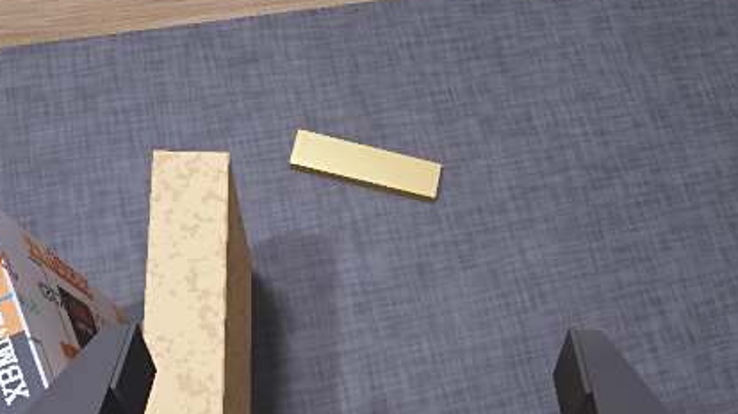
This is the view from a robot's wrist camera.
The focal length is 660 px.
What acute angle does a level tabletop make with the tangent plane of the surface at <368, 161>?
0°
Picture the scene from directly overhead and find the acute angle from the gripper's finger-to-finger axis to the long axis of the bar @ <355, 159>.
11°
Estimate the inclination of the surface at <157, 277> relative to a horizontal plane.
2°
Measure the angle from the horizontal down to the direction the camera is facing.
69°
